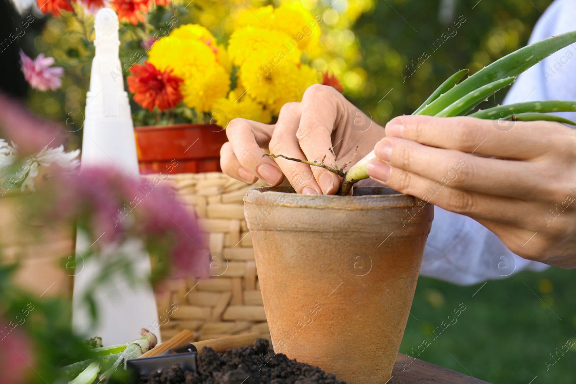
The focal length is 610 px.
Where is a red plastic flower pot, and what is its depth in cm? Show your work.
Pixel: (179, 148)
Opposite edges: (136, 149), (226, 141)
Size in the image = sqrt((226 - 136)^2 + (149 - 141)^2) = 90 px
True size: about 8.7 cm
Depth = focal length * true size / size in the image = 610 * 8.7 / 90 = 59.0 cm
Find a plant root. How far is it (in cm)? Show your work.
Pixel: (322, 165)
Opposite edges: (262, 155), (356, 180)
Size in the image = sqrt((356 - 262)^2 + (180 - 155)^2) = 97 px
True size: about 6.9 cm
Depth = focal length * true size / size in the image = 610 * 6.9 / 97 = 43.4 cm
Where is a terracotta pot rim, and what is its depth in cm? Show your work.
Pixel: (332, 200)
Opposite edges: (245, 197), (420, 200)
Size in the image = sqrt((420 - 245)^2 + (200 - 197)^2) = 175 px
True size: about 11.2 cm
Depth = focal length * true size / size in the image = 610 * 11.2 / 175 = 39.0 cm
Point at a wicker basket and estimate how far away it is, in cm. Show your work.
Pixel: (227, 266)
Opposite edges: (215, 337), (216, 172)
Size in the image = sqrt((216 - 215)^2 + (337 - 172)^2) = 165 px
True size: about 15.3 cm
Depth = focal length * true size / size in the image = 610 * 15.3 / 165 = 56.6 cm
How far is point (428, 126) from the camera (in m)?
0.370
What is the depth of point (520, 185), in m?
0.379
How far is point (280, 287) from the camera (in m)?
0.412
